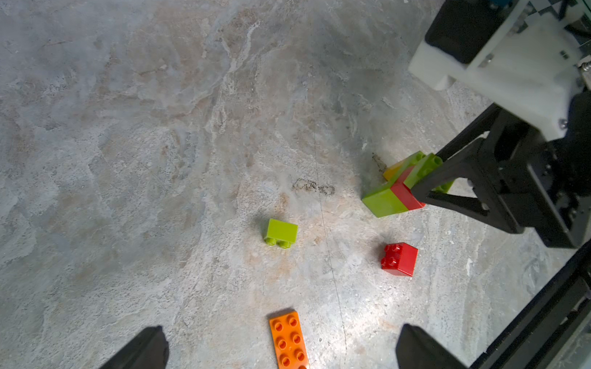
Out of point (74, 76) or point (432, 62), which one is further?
point (74, 76)

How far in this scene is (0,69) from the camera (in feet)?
0.850

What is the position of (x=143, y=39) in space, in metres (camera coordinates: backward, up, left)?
(-0.310, 0.172, 0.195)

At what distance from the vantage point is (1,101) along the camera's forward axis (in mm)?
251

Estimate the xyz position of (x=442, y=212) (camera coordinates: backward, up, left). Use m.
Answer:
(-0.349, -0.037, -0.201)

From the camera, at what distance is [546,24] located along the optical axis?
150 millimetres

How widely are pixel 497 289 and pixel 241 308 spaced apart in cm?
33.9

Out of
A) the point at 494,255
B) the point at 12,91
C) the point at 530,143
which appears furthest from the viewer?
the point at 494,255

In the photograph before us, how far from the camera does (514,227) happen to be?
0.185m

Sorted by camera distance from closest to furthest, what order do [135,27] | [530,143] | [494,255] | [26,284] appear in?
[530,143] < [26,284] < [135,27] < [494,255]

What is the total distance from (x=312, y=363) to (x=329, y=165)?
0.714ft

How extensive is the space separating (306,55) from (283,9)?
0.076 m

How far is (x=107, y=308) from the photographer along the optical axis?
8.86 inches

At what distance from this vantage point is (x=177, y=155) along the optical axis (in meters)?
0.282

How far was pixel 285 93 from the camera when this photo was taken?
1.113ft

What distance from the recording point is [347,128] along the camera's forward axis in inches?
13.70

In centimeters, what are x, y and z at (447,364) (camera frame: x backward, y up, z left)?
(-7.1, -4.9, -4.4)

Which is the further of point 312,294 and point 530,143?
point 312,294

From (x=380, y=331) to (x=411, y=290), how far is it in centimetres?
6.3

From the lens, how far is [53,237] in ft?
0.754

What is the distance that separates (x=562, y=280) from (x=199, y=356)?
0.497 meters

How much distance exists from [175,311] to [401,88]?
412 mm

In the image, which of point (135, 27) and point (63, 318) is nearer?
point (63, 318)
